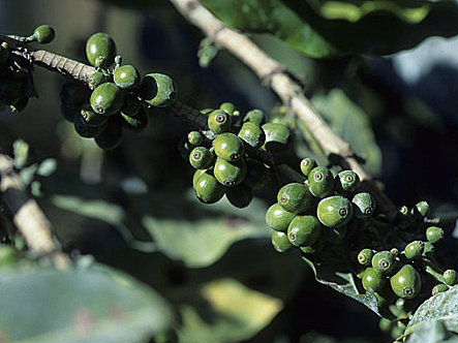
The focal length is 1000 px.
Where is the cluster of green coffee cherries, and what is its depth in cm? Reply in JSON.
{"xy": [113, 95], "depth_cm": 37.6}
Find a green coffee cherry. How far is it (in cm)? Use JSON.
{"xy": [334, 211], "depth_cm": 38.2}
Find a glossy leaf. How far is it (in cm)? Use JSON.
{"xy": [456, 310], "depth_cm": 37.4}
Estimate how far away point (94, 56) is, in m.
0.390
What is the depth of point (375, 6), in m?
0.504
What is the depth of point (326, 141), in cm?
46.6
